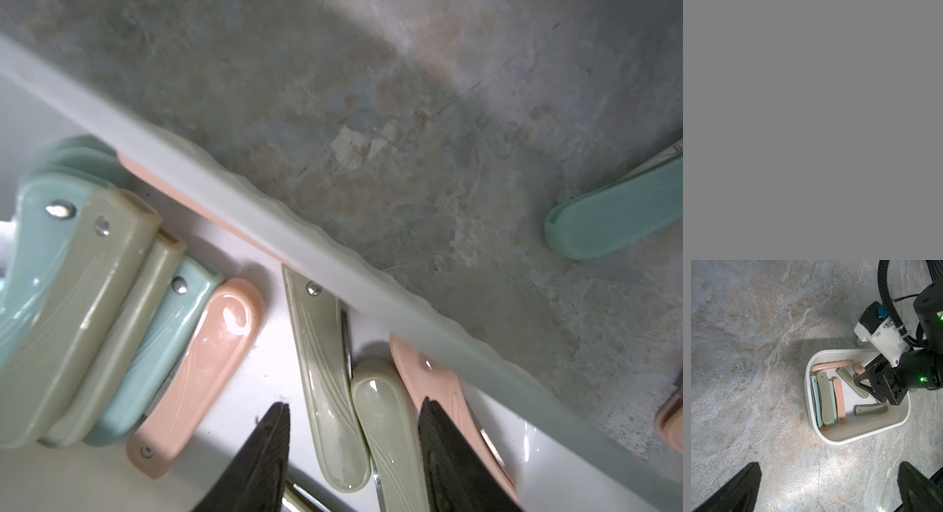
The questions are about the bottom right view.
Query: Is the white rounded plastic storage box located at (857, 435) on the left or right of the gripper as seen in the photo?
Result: Confirmed: right.
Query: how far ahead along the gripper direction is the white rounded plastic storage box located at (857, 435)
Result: About 13.4 cm.
